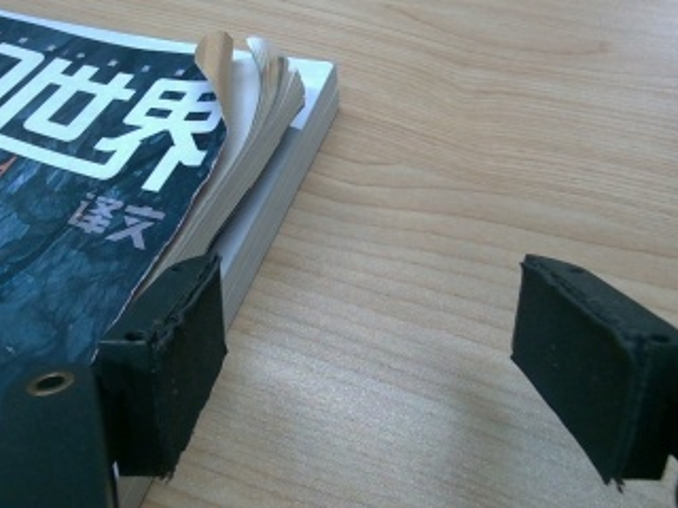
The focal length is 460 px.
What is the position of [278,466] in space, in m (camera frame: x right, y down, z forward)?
(-0.016, 0.055, 0.118)

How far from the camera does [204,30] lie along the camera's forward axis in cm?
21.5

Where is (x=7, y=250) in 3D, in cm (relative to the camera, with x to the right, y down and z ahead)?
(-8.7, -0.1, 11.9)

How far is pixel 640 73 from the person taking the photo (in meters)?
0.188

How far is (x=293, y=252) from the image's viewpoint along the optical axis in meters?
0.152

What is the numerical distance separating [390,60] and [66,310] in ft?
0.524

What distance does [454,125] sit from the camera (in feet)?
0.584

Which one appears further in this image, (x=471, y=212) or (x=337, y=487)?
(x=471, y=212)

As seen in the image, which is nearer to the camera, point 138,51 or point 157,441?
point 157,441

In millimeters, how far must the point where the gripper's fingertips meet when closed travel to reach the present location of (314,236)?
47

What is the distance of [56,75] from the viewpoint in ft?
0.520

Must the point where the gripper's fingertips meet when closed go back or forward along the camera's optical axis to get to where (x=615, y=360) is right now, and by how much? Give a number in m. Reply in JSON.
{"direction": "back", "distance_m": 0.044}

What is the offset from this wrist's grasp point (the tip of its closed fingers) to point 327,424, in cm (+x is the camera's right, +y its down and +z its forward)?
(-1.0, 3.9, 1.1)

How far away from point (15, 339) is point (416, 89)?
16.1 centimetres

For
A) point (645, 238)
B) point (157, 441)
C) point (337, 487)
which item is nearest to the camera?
point (157, 441)

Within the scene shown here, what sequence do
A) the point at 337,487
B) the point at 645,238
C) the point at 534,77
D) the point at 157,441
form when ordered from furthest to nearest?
the point at 534,77 → the point at 645,238 → the point at 337,487 → the point at 157,441

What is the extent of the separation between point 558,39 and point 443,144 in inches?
3.26

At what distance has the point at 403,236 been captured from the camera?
0.153m

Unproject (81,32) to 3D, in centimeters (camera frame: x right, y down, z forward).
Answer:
(-10.1, -8.7, 17.7)

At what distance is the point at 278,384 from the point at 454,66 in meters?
0.149

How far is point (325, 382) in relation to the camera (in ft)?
0.424

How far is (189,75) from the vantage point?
0.147 metres

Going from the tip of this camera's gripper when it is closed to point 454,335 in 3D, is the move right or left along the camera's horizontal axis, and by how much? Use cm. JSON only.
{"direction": "right", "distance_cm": 2.7}

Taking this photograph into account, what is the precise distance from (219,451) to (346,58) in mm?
163

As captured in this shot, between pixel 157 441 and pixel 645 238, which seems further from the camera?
pixel 645 238

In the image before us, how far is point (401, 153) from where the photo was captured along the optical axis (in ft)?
0.564

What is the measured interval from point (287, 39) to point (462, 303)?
0.146 metres
